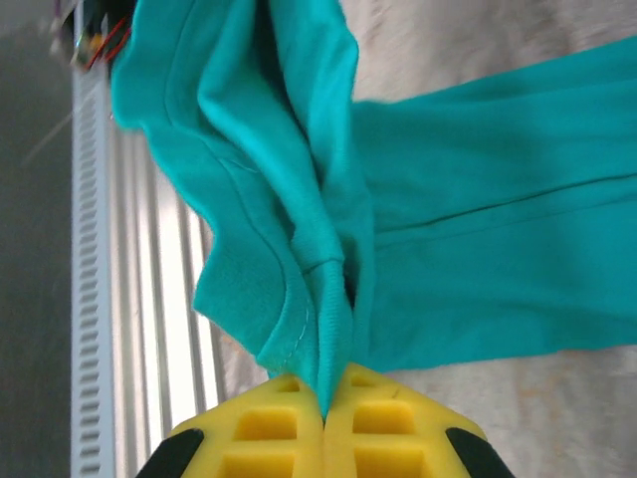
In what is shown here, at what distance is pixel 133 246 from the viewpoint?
1.088 ft

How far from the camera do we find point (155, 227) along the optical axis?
1.084ft

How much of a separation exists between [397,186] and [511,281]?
9.5 centimetres

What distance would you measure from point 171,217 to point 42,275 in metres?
0.14

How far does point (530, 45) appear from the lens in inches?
11.16

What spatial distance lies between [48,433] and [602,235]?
0.42m

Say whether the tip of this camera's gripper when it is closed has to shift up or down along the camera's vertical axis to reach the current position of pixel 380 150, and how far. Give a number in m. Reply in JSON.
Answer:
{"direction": "up", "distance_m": 0.099}

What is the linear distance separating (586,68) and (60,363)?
45.8 cm

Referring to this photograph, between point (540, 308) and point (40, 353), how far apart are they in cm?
38.9

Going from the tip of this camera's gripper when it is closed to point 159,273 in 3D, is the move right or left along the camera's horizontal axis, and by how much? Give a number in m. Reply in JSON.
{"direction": "left", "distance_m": 0.133}

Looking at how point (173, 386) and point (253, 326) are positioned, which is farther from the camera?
point (173, 386)

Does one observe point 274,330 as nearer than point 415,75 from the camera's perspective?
Yes

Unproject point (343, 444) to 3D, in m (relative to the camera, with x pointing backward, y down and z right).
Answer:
(-0.059, 0.032, 0.004)

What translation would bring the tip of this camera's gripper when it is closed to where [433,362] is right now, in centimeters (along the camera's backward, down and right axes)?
(-14.8, 4.2, 7.0)

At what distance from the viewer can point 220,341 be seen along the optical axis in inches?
11.39

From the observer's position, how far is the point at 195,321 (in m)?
0.30

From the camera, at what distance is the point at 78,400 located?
307mm

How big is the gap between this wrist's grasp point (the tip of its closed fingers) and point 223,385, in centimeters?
21.2

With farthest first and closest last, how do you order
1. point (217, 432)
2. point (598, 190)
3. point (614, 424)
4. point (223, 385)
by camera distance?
point (223, 385) → point (598, 190) → point (614, 424) → point (217, 432)

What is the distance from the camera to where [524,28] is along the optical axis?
0.947 ft

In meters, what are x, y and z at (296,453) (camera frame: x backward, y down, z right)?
(-0.058, 0.032, -0.004)

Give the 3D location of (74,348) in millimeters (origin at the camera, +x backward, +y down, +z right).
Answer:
(-321, 91, -205)

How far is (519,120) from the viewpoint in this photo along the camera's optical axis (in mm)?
258

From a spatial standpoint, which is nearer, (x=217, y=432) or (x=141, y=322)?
(x=217, y=432)

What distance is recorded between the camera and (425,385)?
0.803 feet

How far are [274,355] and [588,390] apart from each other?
22.9 cm

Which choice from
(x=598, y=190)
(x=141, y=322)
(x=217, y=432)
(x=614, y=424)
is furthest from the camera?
(x=141, y=322)
